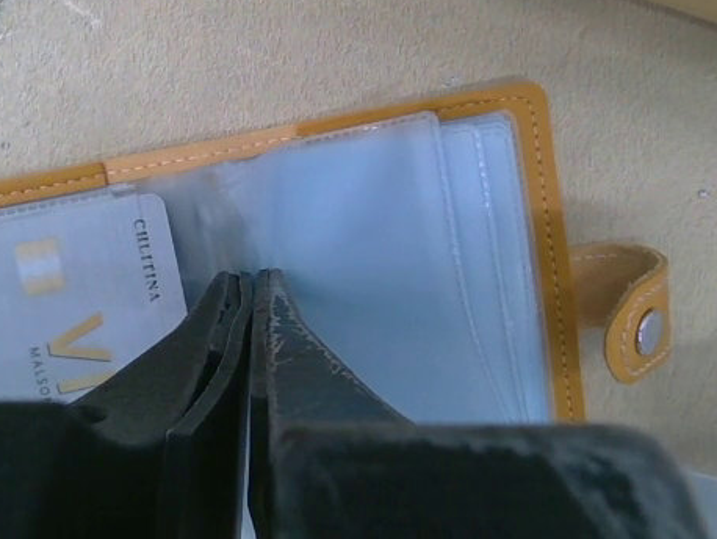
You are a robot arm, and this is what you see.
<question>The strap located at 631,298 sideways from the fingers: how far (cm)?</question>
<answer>Right: 8.1 cm.</answer>
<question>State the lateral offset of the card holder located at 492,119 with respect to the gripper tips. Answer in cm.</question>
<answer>Right: 5.5 cm.</answer>
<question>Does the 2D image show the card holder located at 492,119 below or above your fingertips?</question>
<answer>Above.</answer>
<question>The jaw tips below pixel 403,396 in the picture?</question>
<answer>No.</answer>
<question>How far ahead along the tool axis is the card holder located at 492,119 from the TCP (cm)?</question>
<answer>3.2 cm.</answer>
